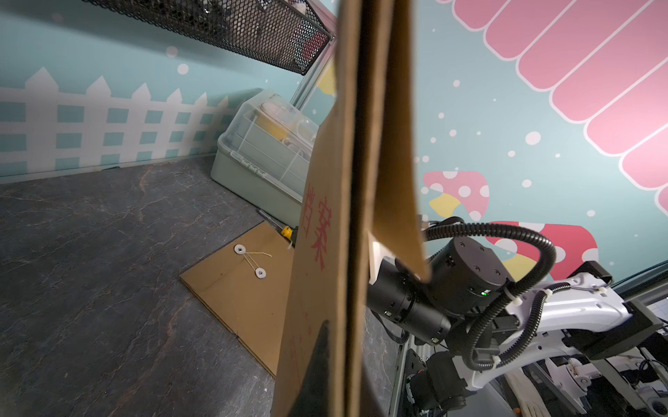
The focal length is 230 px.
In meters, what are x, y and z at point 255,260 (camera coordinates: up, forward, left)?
(-0.119, 0.512, 0.180)

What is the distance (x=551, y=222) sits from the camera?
2.024ft

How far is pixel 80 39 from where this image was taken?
318mm

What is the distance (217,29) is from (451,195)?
66.3 centimetres

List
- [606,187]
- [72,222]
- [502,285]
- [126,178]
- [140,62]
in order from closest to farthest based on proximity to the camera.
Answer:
1. [502,285]
2. [72,222]
3. [140,62]
4. [126,178]
5. [606,187]

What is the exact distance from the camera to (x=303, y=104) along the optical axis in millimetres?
814

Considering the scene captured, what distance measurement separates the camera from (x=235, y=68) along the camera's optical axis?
0.542 meters

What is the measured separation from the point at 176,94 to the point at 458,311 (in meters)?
0.594

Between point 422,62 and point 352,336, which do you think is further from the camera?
point 422,62

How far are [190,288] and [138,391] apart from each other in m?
0.133

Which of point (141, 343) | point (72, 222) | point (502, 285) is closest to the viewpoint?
point (502, 285)

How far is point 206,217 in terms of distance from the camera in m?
0.508

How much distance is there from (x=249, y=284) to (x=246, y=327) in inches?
3.06

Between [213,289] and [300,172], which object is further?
[300,172]

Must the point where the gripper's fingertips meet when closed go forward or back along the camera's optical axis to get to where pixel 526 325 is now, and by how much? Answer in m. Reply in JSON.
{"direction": "forward", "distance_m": 0.201}

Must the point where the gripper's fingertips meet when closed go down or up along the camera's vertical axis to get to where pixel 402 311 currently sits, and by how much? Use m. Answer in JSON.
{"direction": "down", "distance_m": 0.066}

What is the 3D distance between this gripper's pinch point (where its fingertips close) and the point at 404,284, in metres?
0.195

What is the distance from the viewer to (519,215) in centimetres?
64.2

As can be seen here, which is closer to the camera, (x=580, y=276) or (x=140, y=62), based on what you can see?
(x=580, y=276)

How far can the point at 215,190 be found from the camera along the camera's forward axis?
1.870ft

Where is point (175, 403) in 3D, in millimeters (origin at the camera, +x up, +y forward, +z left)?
(-243, 301, 209)

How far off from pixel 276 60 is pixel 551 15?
2.055ft

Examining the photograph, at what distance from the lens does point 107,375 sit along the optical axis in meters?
0.280

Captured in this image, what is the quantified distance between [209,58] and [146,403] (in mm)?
543

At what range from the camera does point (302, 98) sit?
31.50 inches

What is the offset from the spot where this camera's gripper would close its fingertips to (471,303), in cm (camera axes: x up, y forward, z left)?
(-3.8, 12.3, -12.5)

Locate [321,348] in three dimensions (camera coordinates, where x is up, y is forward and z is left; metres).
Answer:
(-0.044, 0.076, 0.005)
